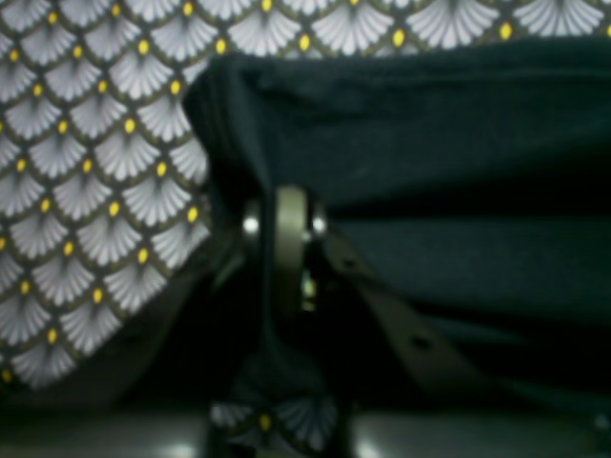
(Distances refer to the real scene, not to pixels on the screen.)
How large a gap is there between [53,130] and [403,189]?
0.168m

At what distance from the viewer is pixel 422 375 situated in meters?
0.057

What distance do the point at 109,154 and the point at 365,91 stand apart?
11.8cm

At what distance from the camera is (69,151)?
0.522ft

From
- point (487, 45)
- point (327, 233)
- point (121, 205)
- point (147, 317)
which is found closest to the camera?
point (147, 317)

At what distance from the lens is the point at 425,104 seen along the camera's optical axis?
0.128 meters

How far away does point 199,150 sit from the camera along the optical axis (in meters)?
0.150

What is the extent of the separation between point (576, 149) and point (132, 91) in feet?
0.582

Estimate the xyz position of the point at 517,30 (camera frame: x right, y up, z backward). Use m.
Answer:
(0.079, 0.075, -0.137)

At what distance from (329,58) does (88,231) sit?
0.424 feet

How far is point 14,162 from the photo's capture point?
0.532 ft

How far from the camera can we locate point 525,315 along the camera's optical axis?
0.366 feet

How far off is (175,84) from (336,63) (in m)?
0.076

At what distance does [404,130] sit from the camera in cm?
12.9

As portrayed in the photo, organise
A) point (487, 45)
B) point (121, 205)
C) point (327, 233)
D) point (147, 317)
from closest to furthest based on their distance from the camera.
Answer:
point (147, 317), point (327, 233), point (487, 45), point (121, 205)

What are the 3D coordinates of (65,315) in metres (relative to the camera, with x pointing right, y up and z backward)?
(-0.108, -0.039, -0.146)

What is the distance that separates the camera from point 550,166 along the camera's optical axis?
0.116m

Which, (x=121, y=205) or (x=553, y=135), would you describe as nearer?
(x=553, y=135)

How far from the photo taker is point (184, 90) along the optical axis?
0.156 metres

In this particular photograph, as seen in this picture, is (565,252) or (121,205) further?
(121,205)

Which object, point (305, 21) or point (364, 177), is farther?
point (305, 21)

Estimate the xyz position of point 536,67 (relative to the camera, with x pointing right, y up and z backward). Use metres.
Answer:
(0.076, 0.053, -0.121)

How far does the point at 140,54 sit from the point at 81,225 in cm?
8.7
